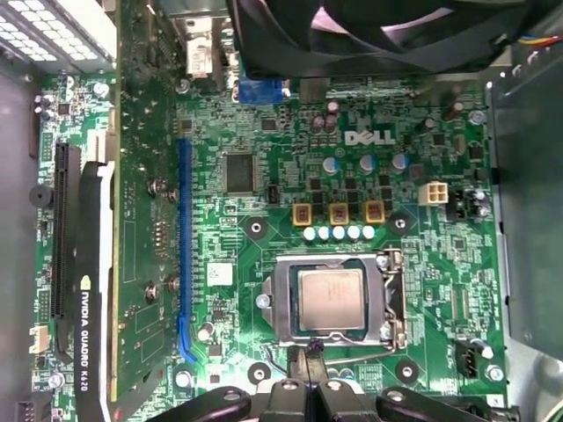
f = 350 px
Operator: Tell me how far it is between the green motherboard at column 263, row 140 and pixel column 533, row 134. [cm] No need to be exact.
Robot: That's roughly 13 cm.
Operator: In this picture, how far from the camera is the cpu, in cm? No need to be exact.
Robot: The cpu sits about 17 cm away.
Operator: Depth reading at pixel column 487, row 84, in cm? No need to be exact.
Robot: Its depth is about 19 cm.
Operator: Between pixel column 422, row 183 and pixel column 236, row 217, what's the distance, in cm? No need to be exact.
Robot: Roughly 10 cm in a straight line.
